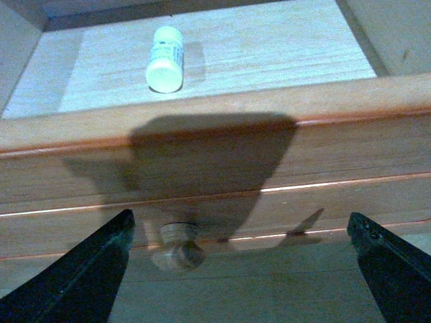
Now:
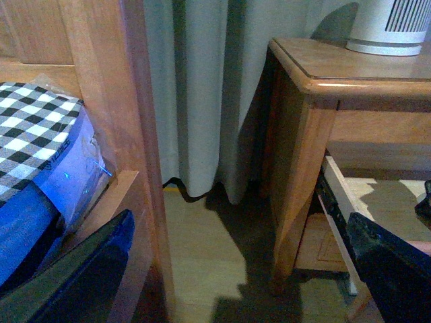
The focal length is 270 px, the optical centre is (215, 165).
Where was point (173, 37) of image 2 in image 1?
out of view
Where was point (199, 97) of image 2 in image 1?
out of view
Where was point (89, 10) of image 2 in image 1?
out of view
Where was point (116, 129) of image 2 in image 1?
out of view
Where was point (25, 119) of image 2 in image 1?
out of view
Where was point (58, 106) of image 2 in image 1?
out of view
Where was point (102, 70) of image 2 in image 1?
out of view
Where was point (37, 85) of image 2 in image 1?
out of view
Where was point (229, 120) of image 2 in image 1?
out of view
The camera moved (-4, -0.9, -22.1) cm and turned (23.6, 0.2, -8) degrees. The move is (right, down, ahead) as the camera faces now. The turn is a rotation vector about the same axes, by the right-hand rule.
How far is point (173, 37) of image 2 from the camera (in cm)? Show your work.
Same point in image 1: out of view, so can't triangulate
Estimated depth ≈ 66.1 cm
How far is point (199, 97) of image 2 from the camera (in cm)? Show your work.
Same point in image 1: out of view, so can't triangulate
Estimated depth ≈ 71.1 cm
